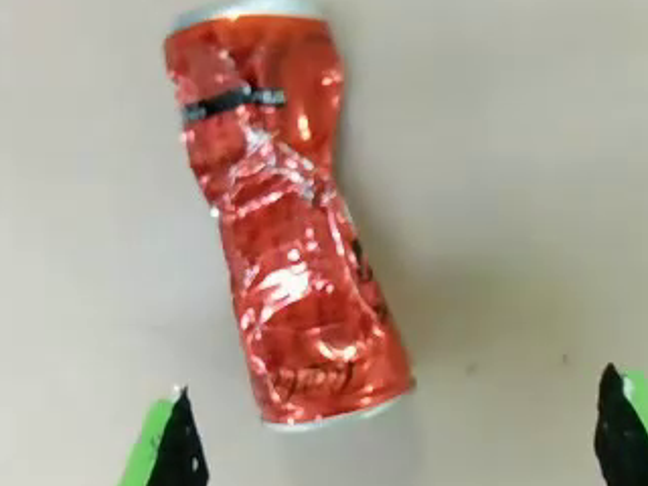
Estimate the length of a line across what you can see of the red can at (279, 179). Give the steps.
Real size ~ 12.3 cm
Edges: (239, 0), (333, 417)
Size in the image = sqrt((333 - 239)**2 + (417 - 0)**2) = 427 px
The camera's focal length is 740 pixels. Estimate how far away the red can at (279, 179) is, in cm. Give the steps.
Depth = focal length * real size / size in the image = 740 * 12.3 / 427 = 21.3 cm
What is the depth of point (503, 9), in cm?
24.2
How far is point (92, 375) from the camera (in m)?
0.258
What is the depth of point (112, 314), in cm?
25.6
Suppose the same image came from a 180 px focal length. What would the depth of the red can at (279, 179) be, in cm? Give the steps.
Depth = focal length * real size / size in the image = 180 * 12.3 / 427 = 5.2 cm
